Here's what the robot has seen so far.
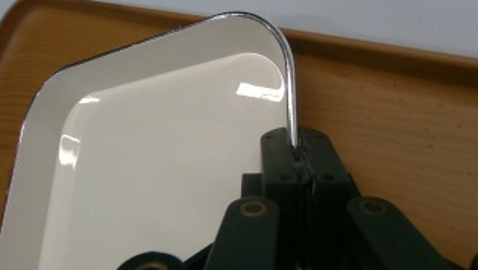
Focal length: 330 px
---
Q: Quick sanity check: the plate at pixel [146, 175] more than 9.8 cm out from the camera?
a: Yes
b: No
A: a: Yes
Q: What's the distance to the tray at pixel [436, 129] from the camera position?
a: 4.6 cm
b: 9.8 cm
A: b: 9.8 cm
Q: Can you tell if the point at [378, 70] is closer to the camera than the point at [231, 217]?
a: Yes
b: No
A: b: No
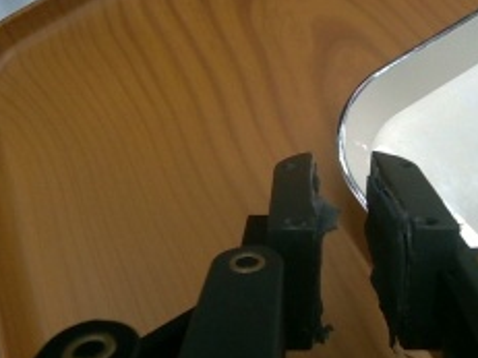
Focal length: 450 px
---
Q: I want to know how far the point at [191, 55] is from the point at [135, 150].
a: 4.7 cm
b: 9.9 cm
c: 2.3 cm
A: a: 4.7 cm
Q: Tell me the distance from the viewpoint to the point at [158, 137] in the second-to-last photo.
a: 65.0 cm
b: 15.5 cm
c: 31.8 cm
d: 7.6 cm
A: b: 15.5 cm
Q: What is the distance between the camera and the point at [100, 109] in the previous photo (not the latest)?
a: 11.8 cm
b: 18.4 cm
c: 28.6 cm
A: b: 18.4 cm
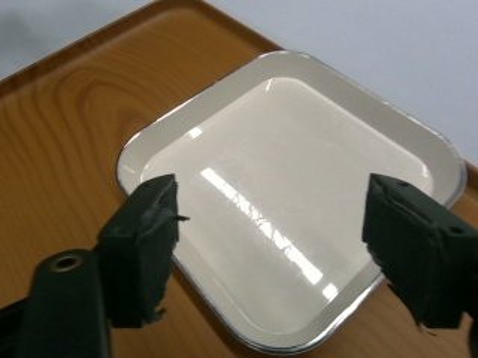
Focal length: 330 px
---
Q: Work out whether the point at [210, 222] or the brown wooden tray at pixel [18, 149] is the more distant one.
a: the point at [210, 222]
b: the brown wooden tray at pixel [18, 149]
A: b: the brown wooden tray at pixel [18, 149]
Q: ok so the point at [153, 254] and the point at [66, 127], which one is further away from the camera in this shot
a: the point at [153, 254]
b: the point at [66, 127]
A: b: the point at [66, 127]
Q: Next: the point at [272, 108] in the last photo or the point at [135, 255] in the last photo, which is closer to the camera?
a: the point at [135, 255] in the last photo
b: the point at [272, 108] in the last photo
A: a: the point at [135, 255] in the last photo
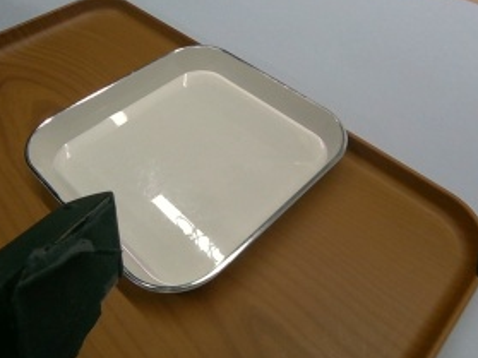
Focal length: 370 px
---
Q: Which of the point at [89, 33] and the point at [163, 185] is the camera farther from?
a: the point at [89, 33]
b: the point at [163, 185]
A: a: the point at [89, 33]
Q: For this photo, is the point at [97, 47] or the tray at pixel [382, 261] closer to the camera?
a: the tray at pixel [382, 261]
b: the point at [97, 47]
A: a: the tray at pixel [382, 261]
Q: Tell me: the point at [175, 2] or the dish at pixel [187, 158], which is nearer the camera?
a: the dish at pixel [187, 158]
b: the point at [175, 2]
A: a: the dish at pixel [187, 158]
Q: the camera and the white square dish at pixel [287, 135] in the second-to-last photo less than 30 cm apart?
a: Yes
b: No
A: a: Yes
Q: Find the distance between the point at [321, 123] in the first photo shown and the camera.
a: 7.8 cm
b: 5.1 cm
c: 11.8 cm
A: c: 11.8 cm
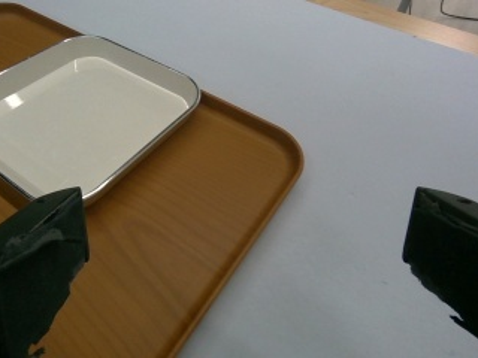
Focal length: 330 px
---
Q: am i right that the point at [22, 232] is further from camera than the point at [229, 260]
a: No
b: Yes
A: a: No
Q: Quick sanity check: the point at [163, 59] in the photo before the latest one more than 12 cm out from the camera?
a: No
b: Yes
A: b: Yes
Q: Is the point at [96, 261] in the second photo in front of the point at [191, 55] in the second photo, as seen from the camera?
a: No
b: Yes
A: b: Yes
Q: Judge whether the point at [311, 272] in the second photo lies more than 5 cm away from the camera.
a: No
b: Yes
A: b: Yes
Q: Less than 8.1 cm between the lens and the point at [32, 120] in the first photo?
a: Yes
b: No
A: b: No
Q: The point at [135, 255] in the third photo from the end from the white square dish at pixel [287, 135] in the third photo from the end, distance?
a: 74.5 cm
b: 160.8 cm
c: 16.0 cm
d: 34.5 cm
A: c: 16.0 cm
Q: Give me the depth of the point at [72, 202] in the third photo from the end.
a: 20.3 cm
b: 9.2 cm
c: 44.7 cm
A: a: 20.3 cm
